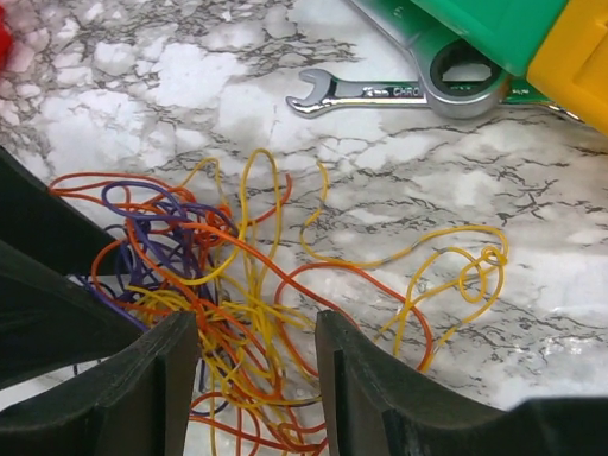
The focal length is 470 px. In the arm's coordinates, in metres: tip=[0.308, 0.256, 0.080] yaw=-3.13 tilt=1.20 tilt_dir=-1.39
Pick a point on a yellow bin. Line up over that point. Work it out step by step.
Yellow bin: pixel (593, 63)
Where the gripper would land: (319, 344)
Gap right in the picture ≈ 0.109 m
Gap up in the picture ≈ 0.077 m
Picture right, in the arm's axes = (cos(yaw), sin(yaw)) = (cos(-3.13), sin(-3.13)) = (-1.000, -0.012)
Picture up, in the arm's axes = (-sin(yaw), cos(yaw)) = (0.012, -1.000)
Move = gap right × picture right + gap up × picture up = 0.109 × (-1.000, -0.012) + 0.077 × (0.012, -1.000) = (-0.108, -0.078) m
Goal = tip + move = (0.308, 0.256) + (-0.108, -0.078) = (0.200, 0.178) m
Length of the move = √((-0.108)² + (-0.078)²) = 0.133 m
Lined up to begin with (within 0.02 m)? 0.133 ≥ 0.02, so no
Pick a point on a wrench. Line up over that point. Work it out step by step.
Wrench: pixel (334, 93)
Where the gripper would land: (319, 344)
Gap right in the picture ≈ 0.015 m
Gap up in the picture ≈ 0.121 m
Picture right, in the arm's axes = (cos(yaw), sin(yaw)) = (cos(-3.13), sin(-3.13)) = (-1.000, -0.012)
Picture up, in the arm's axes = (-sin(yaw), cos(yaw)) = (0.012, -1.000)
Move = gap right × picture right + gap up × picture up = 0.015 × (-1.000, -0.012) + 0.121 × (0.012, -1.000) = (-0.014, -0.121) m
Goal = tip + move = (0.308, 0.256) + (-0.014, -0.121) = (0.294, 0.135) m
Length of the move = √((-0.014)² + (-0.121)²) = 0.122 m
Lined up to begin with (within 0.02 m)? 0.122 ≥ 0.02, so no
